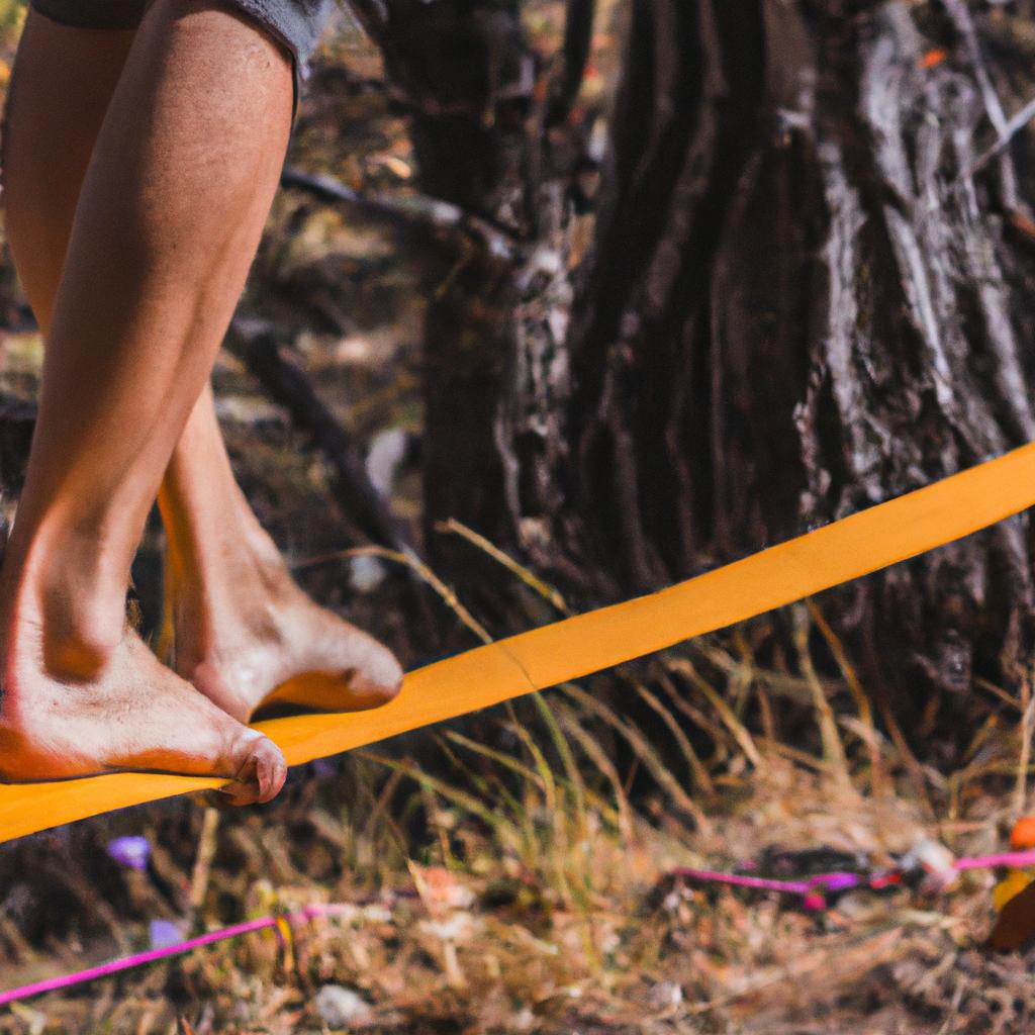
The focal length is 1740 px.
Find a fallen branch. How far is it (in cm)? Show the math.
Pixel: (408, 212)
Edges: (281, 175), (519, 244)
Apparent size = √((519 - 281)² + (244 - 175)²) = 248 px
True size ≈ 28.0 cm
Distance from the camera = focal length · true size / apparent size = 1740 · 28.0 / 248 = 196.5 cm
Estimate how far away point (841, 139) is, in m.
1.837
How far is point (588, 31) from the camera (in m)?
1.923
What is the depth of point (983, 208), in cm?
185.4
